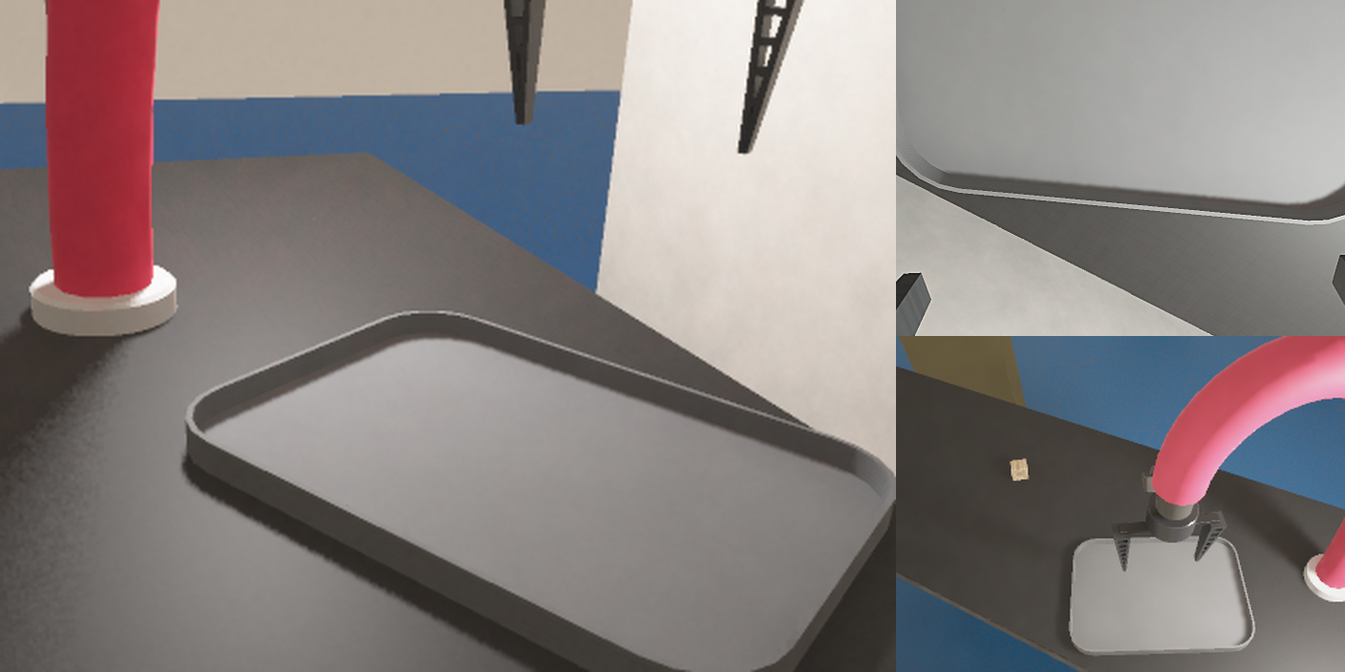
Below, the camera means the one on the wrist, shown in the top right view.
Operator: What is the direct line distance between pixel [1149, 155] and the tray near [1152, 68] (centimetres)? Number only.
Robot: 5.5
Operator: Checking: how far is the tray near [1152, 68] from my camera right now (centimetres)? Number only.
Robot: 23.9
Operator: How far would I have to move to get from pixel [1034, 206] to pixel [1329, 43] in a straight line (centimetres)? Number only.
Robot: 21.2
Operator: How far is pixel [1147, 45] from me, looking through this camera (centimetres)? Number only.
Robot: 23.4
Operator: Depth of pixel [1251, 114] from the viewer (centimetres)? Number only.
Robot: 25.0
